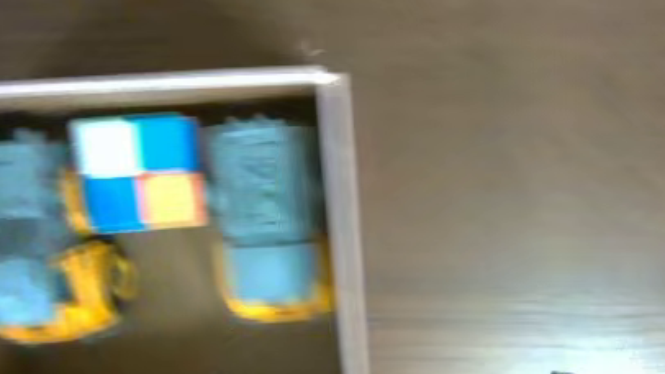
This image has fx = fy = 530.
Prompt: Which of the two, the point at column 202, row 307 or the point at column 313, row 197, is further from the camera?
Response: the point at column 202, row 307

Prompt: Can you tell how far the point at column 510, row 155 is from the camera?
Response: 30.3 centimetres

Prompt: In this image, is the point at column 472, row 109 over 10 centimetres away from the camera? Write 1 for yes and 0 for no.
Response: 1

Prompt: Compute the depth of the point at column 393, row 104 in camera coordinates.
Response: 30.1 centimetres

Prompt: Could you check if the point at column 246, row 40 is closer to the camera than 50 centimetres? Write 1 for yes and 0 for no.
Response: 1

